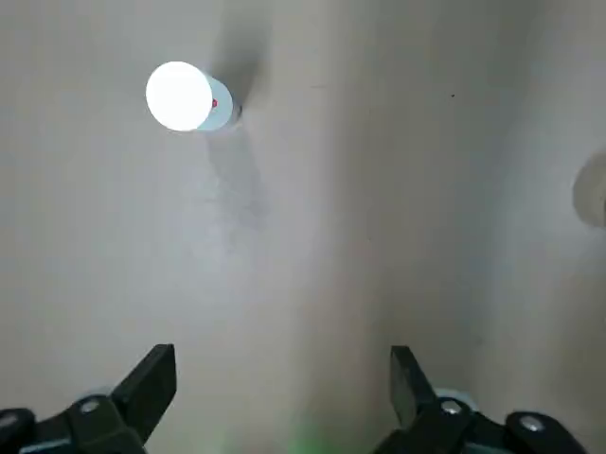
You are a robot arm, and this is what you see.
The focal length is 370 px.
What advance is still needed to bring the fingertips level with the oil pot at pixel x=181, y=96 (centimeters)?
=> 18.9 centimeters
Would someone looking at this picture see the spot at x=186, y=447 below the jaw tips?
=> yes
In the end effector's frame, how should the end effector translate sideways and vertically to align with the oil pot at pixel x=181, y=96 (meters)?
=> left by 0.105 meters / up by 0.149 meters
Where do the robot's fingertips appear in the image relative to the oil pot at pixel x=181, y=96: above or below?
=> below
